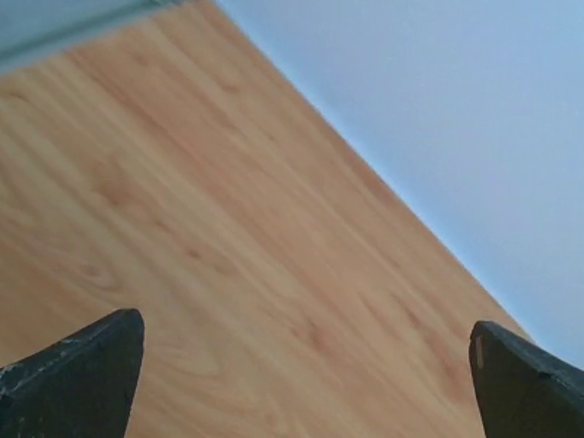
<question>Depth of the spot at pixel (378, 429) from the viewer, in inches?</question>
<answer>approx. 16.9 inches</answer>
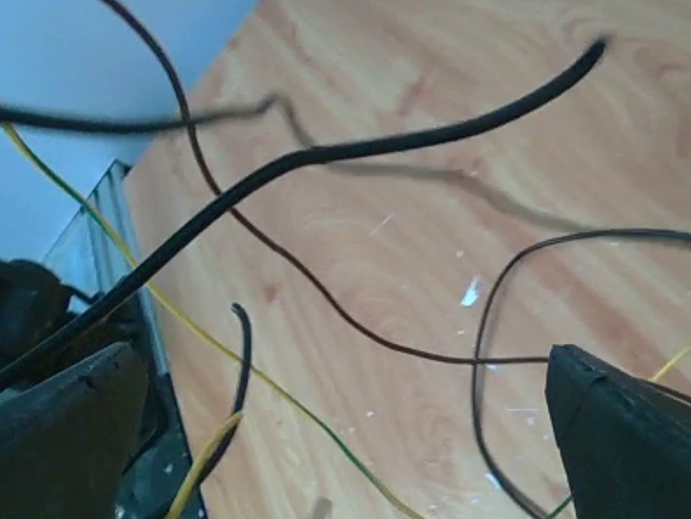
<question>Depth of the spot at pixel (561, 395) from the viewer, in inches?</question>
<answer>approx. 5.6 inches</answer>
